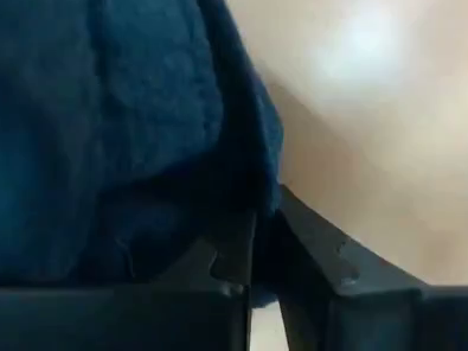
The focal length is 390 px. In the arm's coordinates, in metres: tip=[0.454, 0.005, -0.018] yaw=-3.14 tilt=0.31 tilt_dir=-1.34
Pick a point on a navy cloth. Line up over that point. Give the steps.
Navy cloth: at (247, 203)
Where the gripper would land: (265, 208)
Error right in the picture ≈ -0.005 m
Error up in the picture ≈ 0.005 m
Picture right, in the arm's axes = (cos(yaw), sin(yaw)) = (cos(-3.14), sin(-3.14)) = (-1.000, -0.002)
Picture up, in the arm's axes = (-sin(yaw), cos(yaw)) = (0.002, -1.000)
Move = error right × picture right + error up × picture up = -0.005 × (-1.000, -0.002) + 0.005 × (0.002, -1.000) = (0.005, -0.005) m
Goal = tip + move = (0.454, 0.005) + (0.005, -0.005) = (0.459, 0.000) m
Length of the move = √(0.005² + (-0.005)²) = 0.007 m
Lined up to begin with (within 0.02 m)? 0.007 < 0.02, so yes
